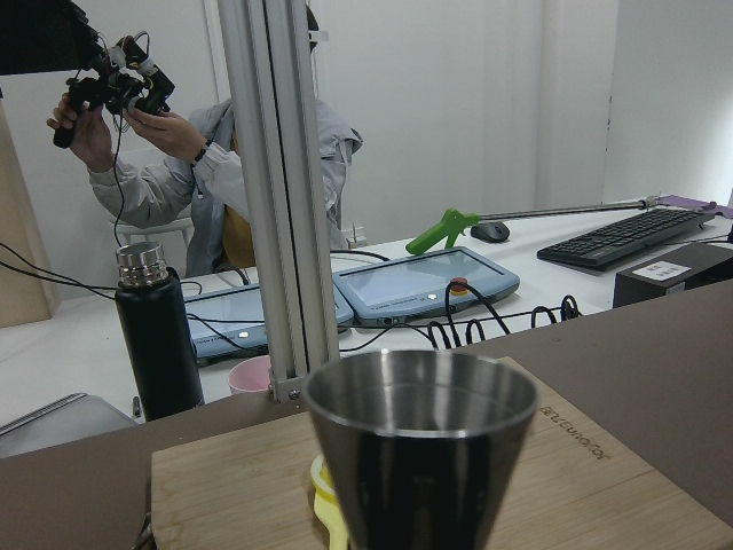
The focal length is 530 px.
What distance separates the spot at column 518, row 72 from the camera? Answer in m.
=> The spot at column 518, row 72 sits about 2.304 m away.
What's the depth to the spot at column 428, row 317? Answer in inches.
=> The spot at column 428, row 317 sits about 34.3 in away.
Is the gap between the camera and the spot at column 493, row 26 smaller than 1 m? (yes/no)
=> No
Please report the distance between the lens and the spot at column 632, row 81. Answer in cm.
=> The camera is 203.9 cm from the spot at column 632, row 81.
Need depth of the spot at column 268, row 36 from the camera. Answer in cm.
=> That's 39.3 cm.
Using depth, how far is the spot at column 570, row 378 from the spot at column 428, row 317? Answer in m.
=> It comes to 0.379 m.
